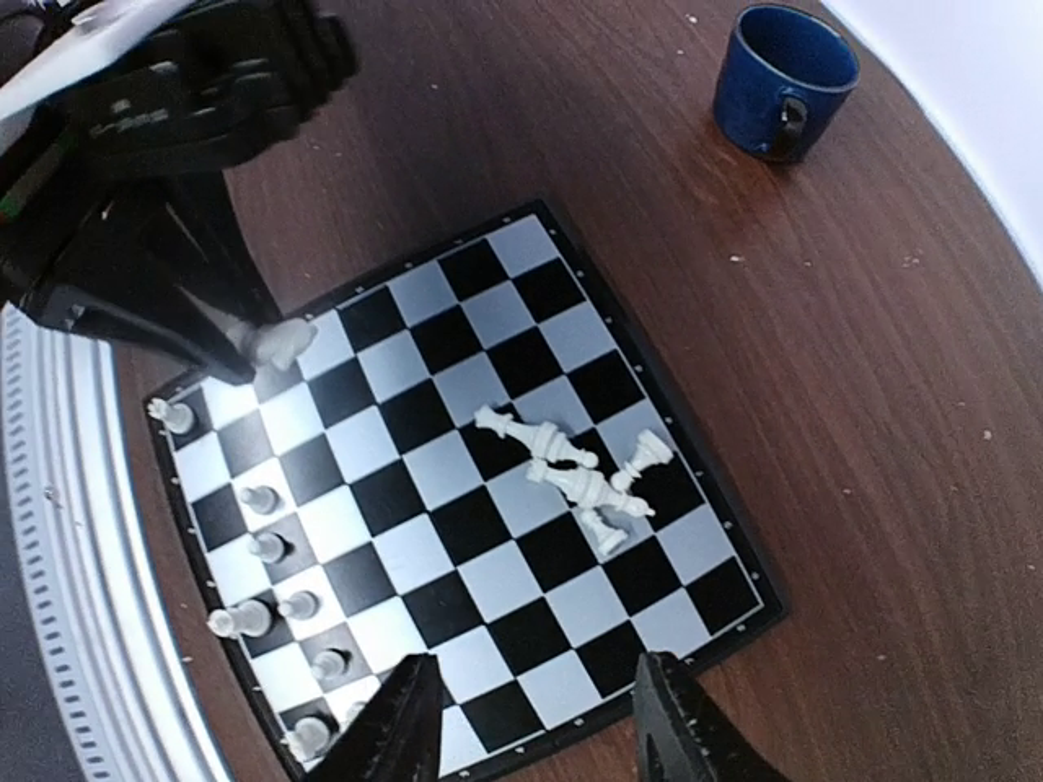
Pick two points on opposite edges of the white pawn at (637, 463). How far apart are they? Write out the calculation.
Actual size ≈ 3.3 cm
Endpoints: (613, 488), (662, 439)
Size in the image = sqrt((662 - 613)^2 + (488 - 439)^2) = 69 px
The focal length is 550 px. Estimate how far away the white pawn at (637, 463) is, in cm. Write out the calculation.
Distance from the camera = focal length * actual size / size in the image = 550 * 3.3 / 69 = 26.3 cm
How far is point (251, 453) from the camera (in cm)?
27.7
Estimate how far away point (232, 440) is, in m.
0.28
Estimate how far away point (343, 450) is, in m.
0.28
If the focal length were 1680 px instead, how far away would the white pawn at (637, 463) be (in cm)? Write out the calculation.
Distance from the camera = focal length * actual size / size in the image = 1680 * 3.3 / 69 = 80.3 cm
